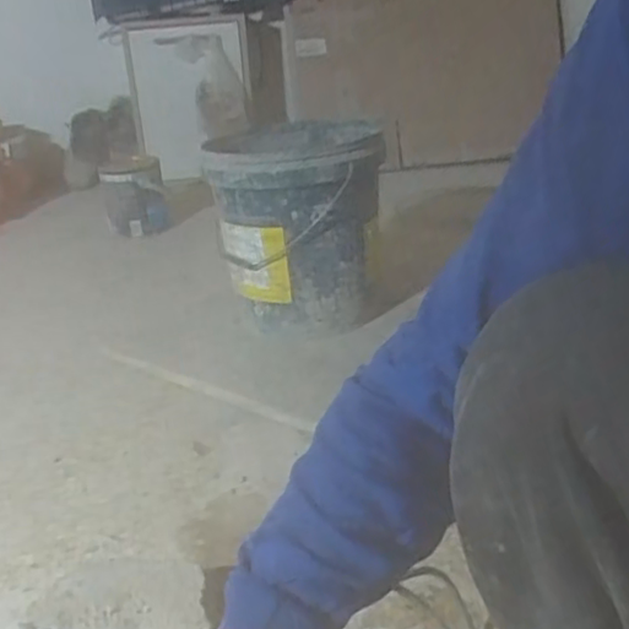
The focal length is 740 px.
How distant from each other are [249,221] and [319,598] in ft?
2.923

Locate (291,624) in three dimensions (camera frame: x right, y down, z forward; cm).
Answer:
(-1.2, 16.3, 38.7)

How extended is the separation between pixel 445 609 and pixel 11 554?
19.72 inches

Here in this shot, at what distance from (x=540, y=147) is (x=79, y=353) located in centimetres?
120.4

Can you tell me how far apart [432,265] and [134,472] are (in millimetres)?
896

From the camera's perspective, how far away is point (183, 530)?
885 millimetres

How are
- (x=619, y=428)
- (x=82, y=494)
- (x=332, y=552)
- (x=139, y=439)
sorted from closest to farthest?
1. (x=619, y=428)
2. (x=332, y=552)
3. (x=82, y=494)
4. (x=139, y=439)

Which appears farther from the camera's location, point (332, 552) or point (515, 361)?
point (332, 552)

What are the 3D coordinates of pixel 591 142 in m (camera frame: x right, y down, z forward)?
(0.109, -0.067, 0.294)

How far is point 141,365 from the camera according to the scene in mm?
1311

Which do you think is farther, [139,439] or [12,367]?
[12,367]

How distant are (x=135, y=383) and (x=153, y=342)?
0.425ft

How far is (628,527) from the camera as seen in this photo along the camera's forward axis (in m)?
0.273

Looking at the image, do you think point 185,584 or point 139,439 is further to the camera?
point 139,439

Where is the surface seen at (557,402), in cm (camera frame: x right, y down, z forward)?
(8.8, 3.2, 27.1)

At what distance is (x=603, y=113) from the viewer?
0.285 m

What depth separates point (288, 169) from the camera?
1160 mm

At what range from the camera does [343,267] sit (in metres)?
1.264

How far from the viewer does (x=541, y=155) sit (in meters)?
0.322

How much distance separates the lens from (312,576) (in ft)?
1.289

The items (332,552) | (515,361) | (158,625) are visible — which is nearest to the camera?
(515,361)

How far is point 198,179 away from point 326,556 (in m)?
2.296

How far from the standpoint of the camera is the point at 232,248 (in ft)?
4.151
